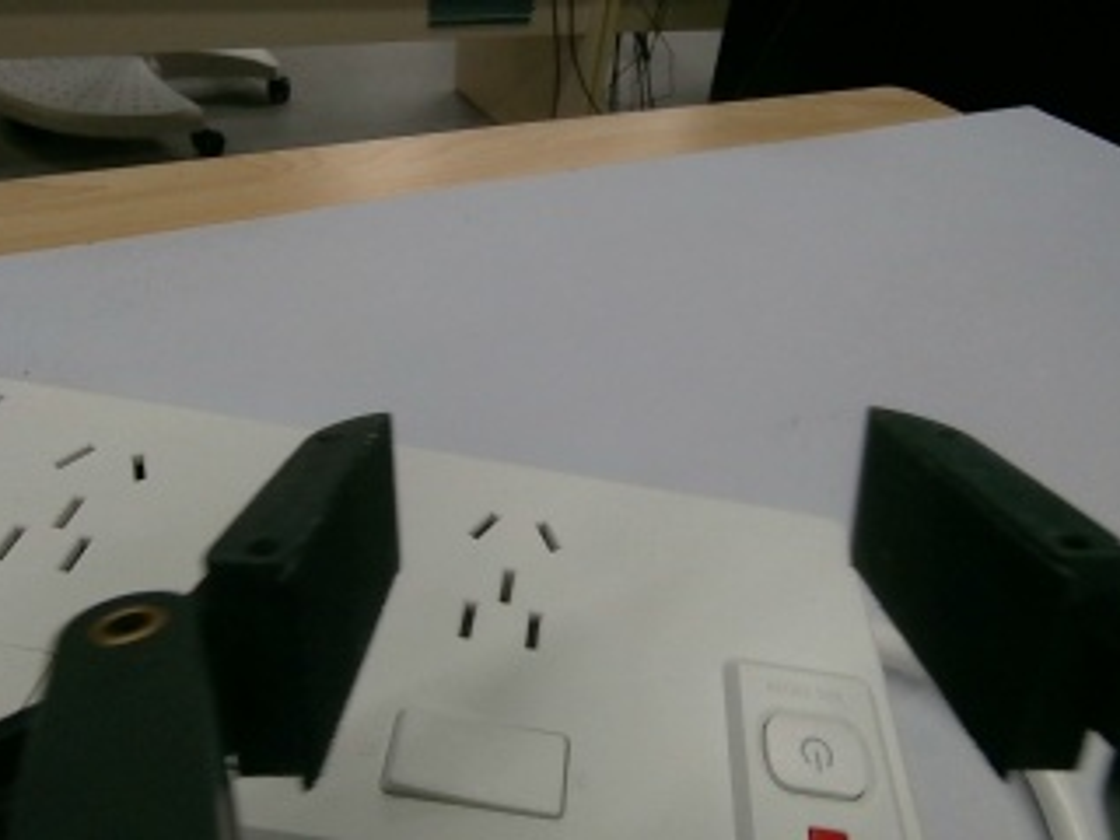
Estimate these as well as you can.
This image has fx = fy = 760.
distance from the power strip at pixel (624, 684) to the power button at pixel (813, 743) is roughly 1.4 in
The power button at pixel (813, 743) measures 0.7 in across.
